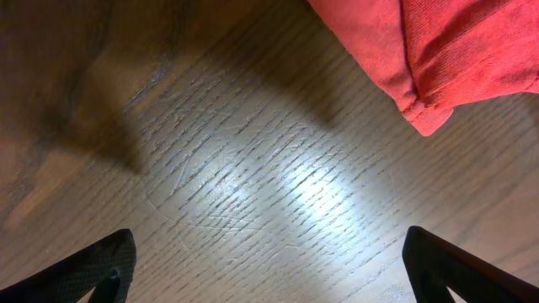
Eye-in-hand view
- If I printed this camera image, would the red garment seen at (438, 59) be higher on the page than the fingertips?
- Yes.
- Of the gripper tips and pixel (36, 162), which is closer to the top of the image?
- Pixel (36, 162).
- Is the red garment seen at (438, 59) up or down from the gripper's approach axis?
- Up.
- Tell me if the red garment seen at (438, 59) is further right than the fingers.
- Yes.
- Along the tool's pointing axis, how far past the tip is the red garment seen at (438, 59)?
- Roughly 1.2 inches.
